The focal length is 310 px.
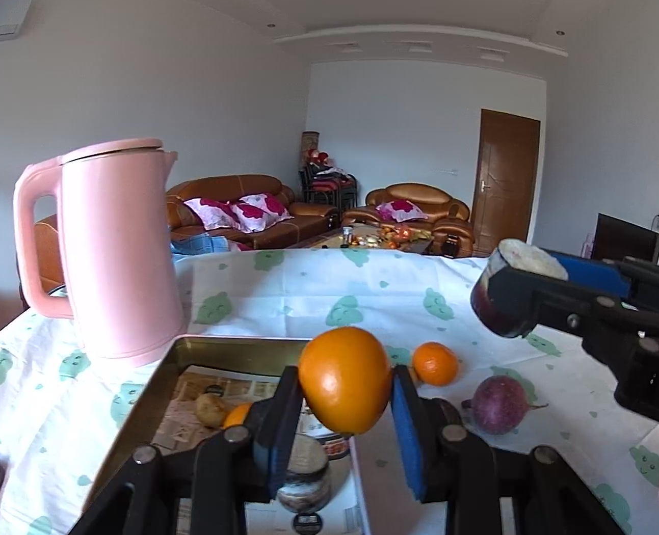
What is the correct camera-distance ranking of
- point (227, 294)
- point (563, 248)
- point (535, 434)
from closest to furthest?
point (535, 434) → point (227, 294) → point (563, 248)

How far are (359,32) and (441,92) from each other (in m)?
1.44

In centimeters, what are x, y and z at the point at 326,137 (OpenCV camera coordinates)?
(-5.7, -200.2, 451.6)

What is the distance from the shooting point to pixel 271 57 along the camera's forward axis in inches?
135.27

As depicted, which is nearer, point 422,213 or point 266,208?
point 266,208

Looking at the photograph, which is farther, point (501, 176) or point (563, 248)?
point (501, 176)

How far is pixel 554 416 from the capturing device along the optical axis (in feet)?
0.71

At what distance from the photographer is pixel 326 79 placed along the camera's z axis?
427.0 centimetres

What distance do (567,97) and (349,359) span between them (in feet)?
13.83

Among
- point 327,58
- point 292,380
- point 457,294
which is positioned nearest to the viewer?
point 292,380

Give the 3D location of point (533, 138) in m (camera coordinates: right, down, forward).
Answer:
(2.775, -1.881, 3.387)

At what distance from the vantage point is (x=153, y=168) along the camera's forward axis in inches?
10.34

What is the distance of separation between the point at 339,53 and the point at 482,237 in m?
3.40

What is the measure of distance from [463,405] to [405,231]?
6.772ft

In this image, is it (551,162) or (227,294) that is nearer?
(227,294)

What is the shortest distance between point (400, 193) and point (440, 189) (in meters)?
0.66

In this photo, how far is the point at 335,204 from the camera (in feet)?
13.54

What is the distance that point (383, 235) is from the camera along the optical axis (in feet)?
7.29

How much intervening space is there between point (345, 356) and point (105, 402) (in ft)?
0.85

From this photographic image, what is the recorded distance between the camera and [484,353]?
32.7 cm

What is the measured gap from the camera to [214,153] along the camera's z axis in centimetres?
300.4

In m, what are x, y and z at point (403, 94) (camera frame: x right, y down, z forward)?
(1.020, -2.528, 3.925)

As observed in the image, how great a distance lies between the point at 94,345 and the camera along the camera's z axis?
0.846ft
